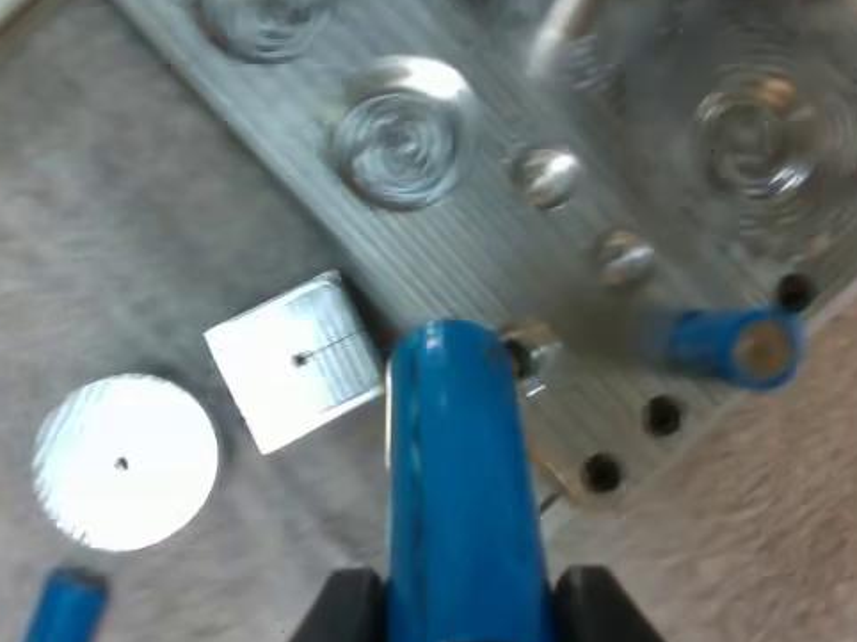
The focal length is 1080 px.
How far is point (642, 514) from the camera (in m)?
0.34
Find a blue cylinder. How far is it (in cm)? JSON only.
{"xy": [64, 626], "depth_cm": 31.8}
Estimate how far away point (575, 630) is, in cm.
9.0
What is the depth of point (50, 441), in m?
0.31
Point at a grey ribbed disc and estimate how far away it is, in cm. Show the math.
Position in the image: (123, 466)
Endpoints: (32, 463), (217, 463)
Size in pixels = 217 − 32 = 185 px
Physical size ≈ 5.2 cm
Depth = focal length × physical size ÷ size in pixels = 1080 × 5.2 ÷ 185 = 30.4 cm
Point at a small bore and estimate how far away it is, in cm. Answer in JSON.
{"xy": [601, 472], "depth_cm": 28.2}
